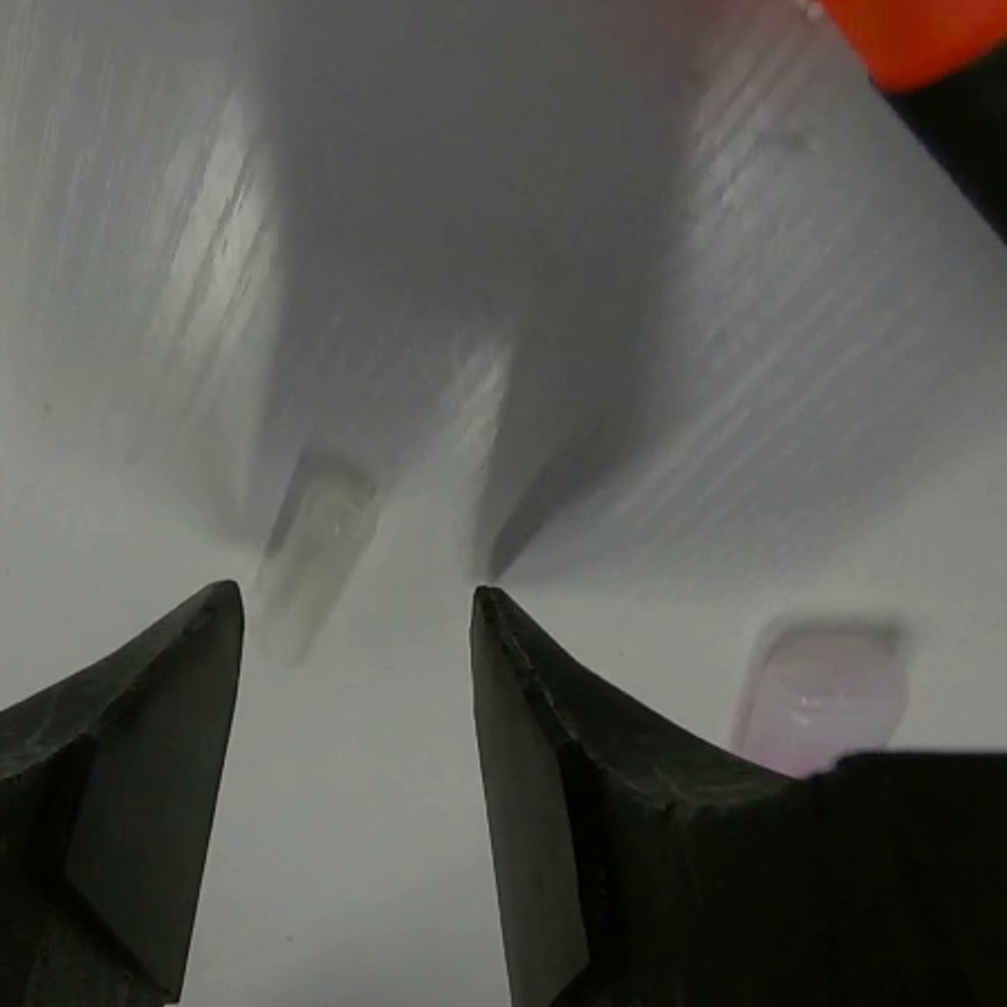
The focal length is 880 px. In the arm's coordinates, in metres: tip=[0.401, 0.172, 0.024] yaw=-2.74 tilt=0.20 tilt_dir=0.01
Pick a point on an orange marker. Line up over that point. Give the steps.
Orange marker: pixel (940, 14)
Where the gripper would land: (363, 575)
Gap right in the picture ≈ 0.053 m
Gap up in the picture ≈ 0.096 m
Picture right, in the arm's axes = (cos(yaw), sin(yaw)) = (cos(-2.74), sin(-2.74)) = (-0.920, -0.391)
Picture up, in the arm's axes = (-sin(yaw), cos(yaw)) = (0.391, -0.920)
Move = gap right × picture right + gap up × picture up = 0.053 × (-0.920, -0.391) + 0.096 × (0.391, -0.920) = (-0.011, -0.109) m
Goal = tip + move = (0.401, 0.172) + (-0.011, -0.109) = (0.390, 0.063) m
Length of the move = √((-0.011)² + (-0.109)²) = 0.110 m
Already lined up (within 0.02 m)? 0.110 ≥ 0.02, so no
